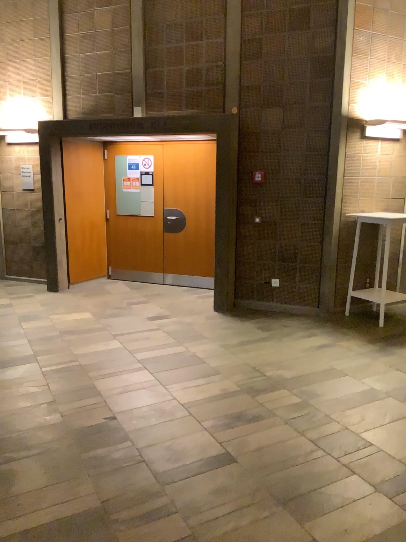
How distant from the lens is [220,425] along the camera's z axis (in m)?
2.83

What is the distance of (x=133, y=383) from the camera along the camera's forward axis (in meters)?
3.39

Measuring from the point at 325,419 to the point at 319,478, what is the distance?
2.04 ft

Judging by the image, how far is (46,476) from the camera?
2.32 m

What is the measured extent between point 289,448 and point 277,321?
242 centimetres

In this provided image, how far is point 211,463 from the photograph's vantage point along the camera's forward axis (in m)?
2.44

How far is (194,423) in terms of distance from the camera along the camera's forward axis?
284 cm

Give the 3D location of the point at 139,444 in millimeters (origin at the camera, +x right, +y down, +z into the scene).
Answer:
(-362, 1039, 2600)

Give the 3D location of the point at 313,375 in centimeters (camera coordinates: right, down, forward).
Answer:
(89, 88, 360)

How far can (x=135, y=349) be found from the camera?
13.4ft

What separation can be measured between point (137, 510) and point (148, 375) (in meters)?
1.48

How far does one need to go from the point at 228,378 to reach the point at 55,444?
1.40m

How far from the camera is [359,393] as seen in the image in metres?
3.29

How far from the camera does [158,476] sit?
2.32 m

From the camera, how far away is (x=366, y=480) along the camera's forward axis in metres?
2.32

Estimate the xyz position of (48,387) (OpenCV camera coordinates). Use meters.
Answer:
(-1.13, 0.90, 3.31)
